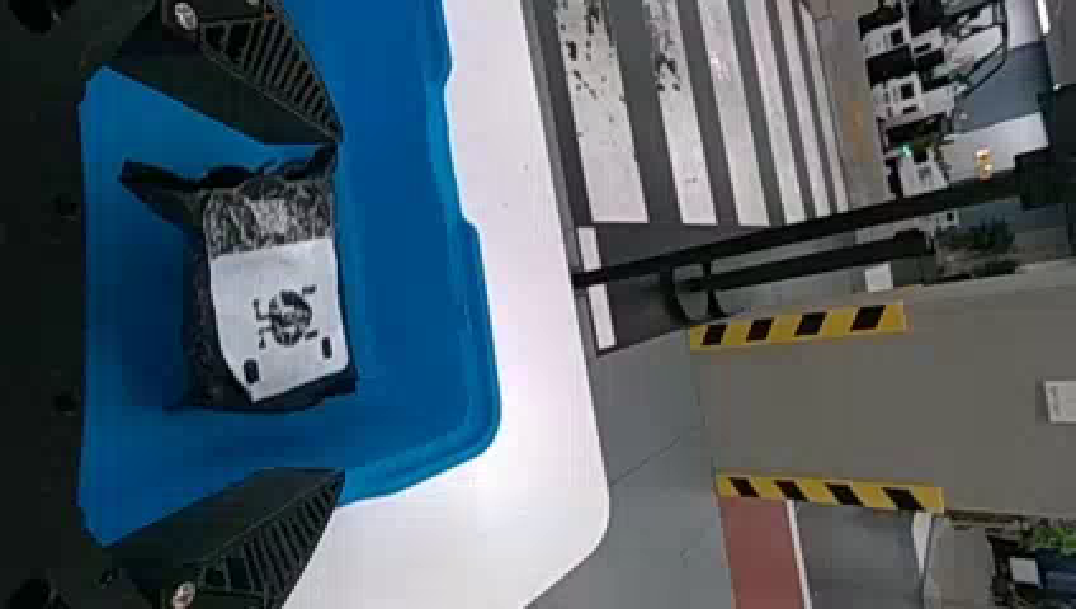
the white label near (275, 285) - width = 2 inches
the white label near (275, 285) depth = 9 inches
